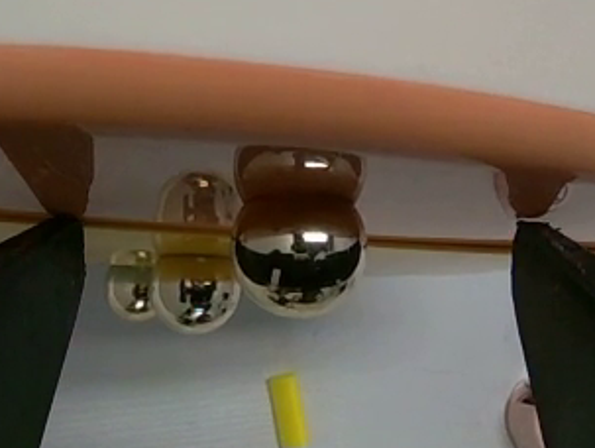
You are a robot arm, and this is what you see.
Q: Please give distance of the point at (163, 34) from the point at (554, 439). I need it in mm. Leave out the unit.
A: 86
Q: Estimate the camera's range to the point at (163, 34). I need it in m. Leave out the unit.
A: 0.084
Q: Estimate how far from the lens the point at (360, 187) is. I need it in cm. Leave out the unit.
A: 11.9
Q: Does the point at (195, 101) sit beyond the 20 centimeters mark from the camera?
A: No.
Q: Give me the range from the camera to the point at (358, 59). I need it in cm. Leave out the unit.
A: 8.9
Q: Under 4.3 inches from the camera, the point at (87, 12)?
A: Yes.
